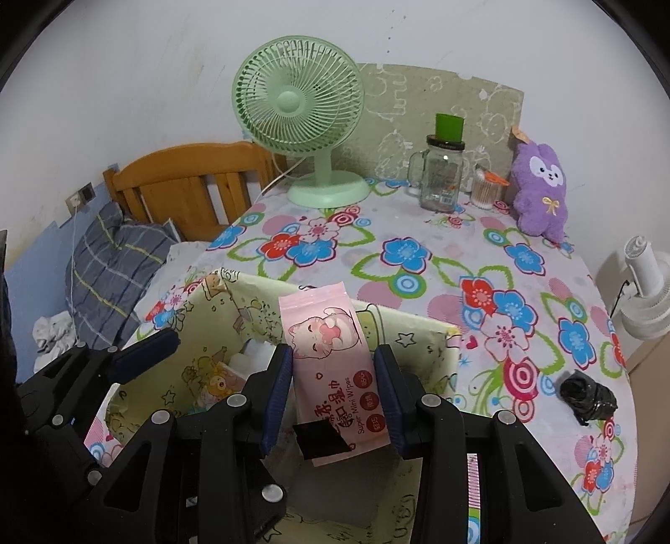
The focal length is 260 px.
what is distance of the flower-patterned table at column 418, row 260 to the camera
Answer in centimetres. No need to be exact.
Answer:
Looks like 35 cm.
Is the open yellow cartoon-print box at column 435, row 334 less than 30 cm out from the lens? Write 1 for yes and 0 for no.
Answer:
1
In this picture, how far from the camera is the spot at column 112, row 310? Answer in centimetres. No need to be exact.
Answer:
59 cm, roughly.
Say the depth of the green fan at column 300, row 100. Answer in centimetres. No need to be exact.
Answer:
The camera is 30 cm from the green fan at column 300, row 100.
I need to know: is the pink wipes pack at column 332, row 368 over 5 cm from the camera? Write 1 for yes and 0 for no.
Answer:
1
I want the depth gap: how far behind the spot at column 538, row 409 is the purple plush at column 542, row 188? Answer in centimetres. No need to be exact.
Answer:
The gap is 17 cm.
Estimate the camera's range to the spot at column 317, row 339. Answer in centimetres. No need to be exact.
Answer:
It's about 13 cm away.
